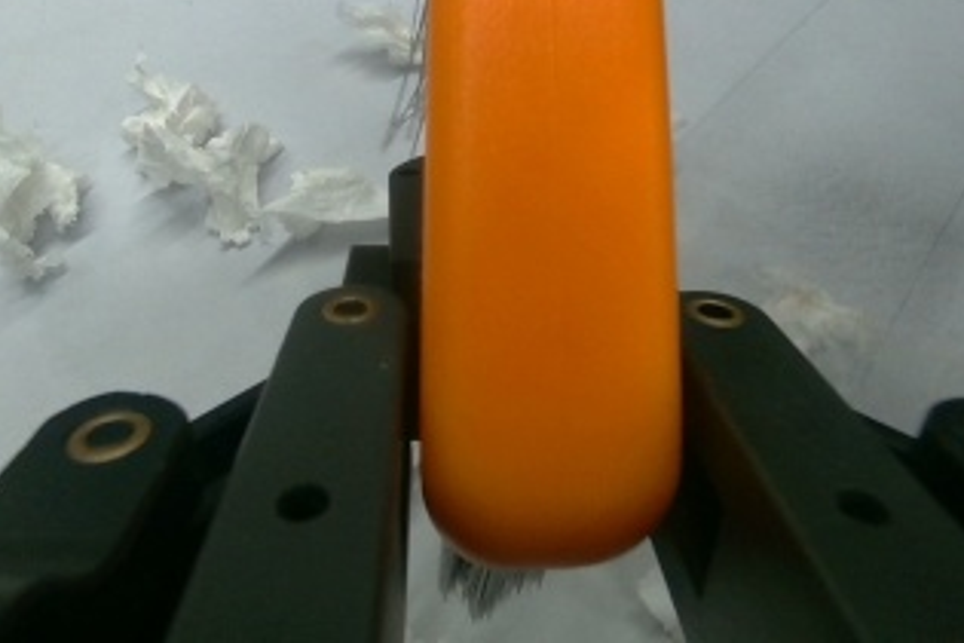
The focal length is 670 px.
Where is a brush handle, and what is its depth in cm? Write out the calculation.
Pixel: (552, 316)
Edges: (426, 237), (671, 237)
Apparent span = 671 - 426 = 245 px
Real span ≈ 2.7 cm
Distance from the camera = focal length × real span / apparent span = 670 × 2.7 / 245 = 7.4 cm
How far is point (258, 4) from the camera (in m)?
0.288
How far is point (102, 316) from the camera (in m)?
0.190
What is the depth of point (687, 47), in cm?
29.4
